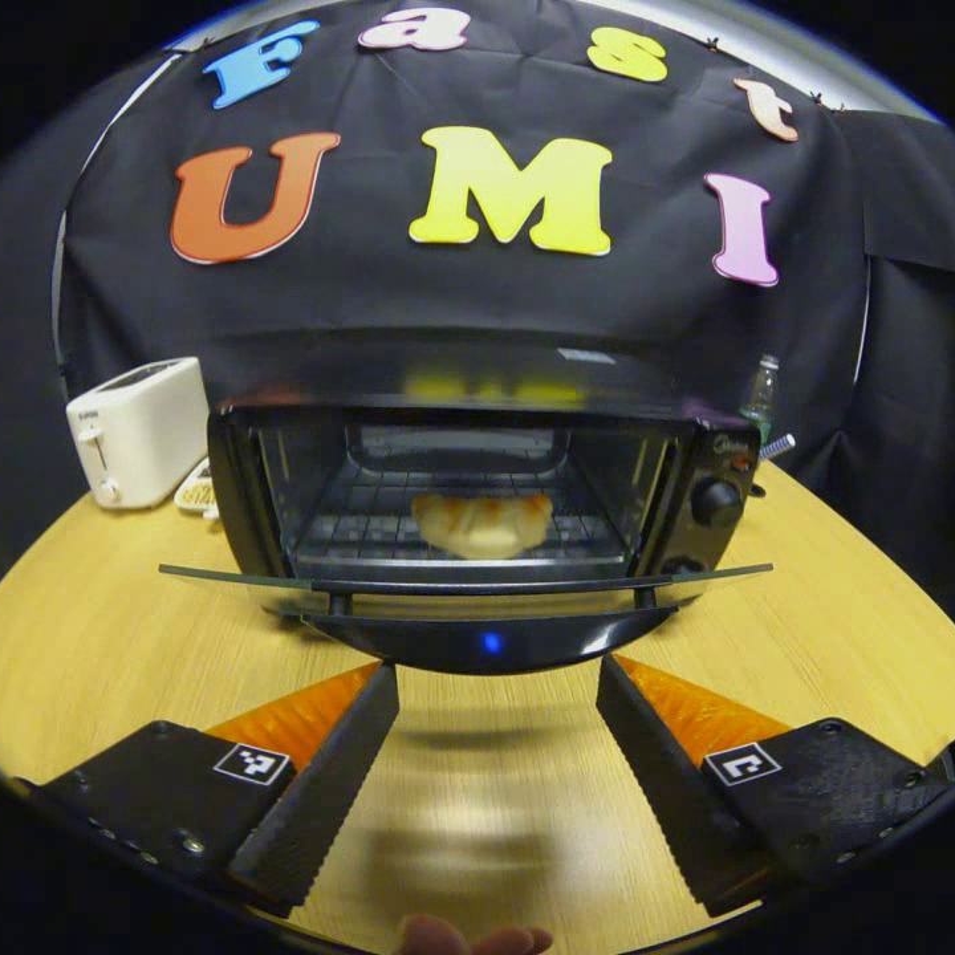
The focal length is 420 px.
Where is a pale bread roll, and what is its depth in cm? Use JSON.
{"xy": [486, 528], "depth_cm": 26.3}
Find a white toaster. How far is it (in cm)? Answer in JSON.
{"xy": [149, 406], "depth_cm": 33.3}
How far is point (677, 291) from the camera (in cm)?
62.4
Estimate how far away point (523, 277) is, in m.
0.596
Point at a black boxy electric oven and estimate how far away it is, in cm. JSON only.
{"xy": [385, 422], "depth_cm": 19.8}
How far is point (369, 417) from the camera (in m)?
0.196
